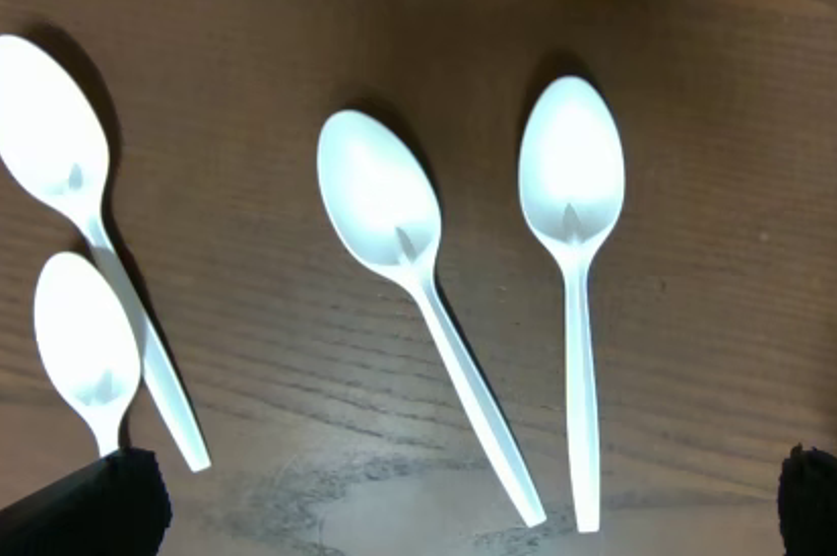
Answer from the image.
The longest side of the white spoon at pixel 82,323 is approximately 6.1 cm.
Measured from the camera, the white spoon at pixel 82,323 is 23.6 cm away.
